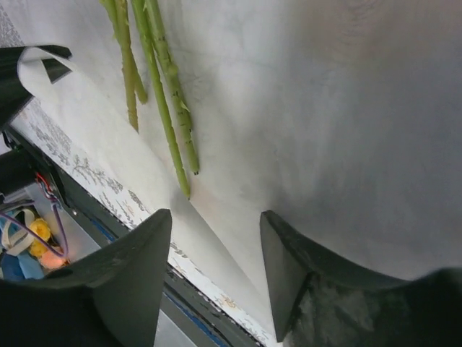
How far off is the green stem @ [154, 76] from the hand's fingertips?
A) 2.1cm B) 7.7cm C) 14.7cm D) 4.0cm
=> B
